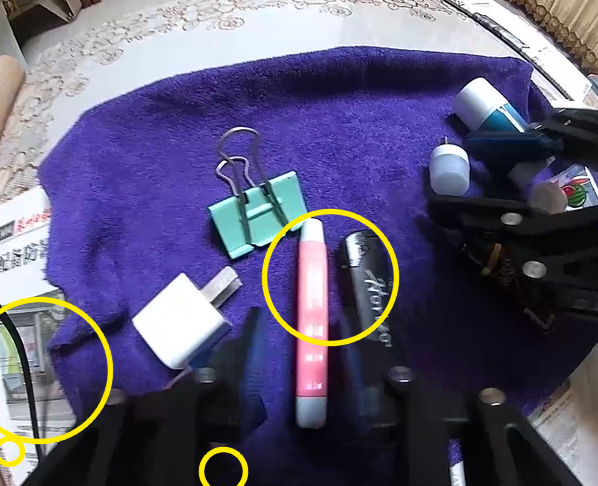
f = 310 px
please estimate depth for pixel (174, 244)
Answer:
5.5 inches
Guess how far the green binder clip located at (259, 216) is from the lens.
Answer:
5.3 inches
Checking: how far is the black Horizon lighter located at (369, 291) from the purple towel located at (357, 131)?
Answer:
3.9 inches
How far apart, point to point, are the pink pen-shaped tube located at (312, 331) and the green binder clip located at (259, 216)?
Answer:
2.1 inches
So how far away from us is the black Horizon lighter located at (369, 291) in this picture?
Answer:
4.9 inches
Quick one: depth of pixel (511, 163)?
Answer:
5.8 inches
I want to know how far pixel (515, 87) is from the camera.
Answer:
7.2 inches
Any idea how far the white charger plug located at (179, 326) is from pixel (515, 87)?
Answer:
11.1 inches
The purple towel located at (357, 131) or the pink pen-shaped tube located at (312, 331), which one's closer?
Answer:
the pink pen-shaped tube
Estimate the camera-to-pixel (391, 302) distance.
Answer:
4.9 inches
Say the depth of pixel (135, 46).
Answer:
8.3 inches
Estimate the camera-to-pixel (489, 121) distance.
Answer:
6.1 inches
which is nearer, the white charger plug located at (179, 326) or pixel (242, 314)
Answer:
the white charger plug located at (179, 326)
